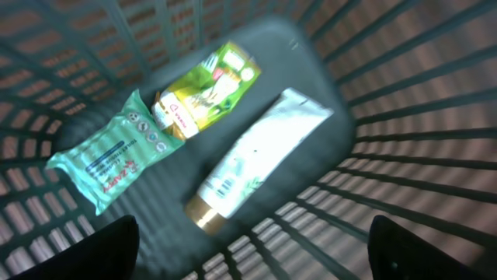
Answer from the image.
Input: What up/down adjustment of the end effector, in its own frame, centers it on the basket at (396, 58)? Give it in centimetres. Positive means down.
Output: -3
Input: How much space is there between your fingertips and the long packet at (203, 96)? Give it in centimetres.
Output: 23
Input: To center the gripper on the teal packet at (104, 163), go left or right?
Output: left
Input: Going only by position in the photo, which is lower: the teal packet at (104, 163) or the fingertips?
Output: the fingertips
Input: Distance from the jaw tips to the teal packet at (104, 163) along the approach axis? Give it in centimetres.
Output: 17
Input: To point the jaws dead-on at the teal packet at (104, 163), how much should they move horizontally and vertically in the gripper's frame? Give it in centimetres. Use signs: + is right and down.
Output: [-16, 7]
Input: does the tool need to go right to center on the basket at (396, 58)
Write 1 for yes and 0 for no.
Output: 1
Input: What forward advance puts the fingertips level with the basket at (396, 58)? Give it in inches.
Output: 8
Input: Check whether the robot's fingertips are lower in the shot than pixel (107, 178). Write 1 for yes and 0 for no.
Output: 1
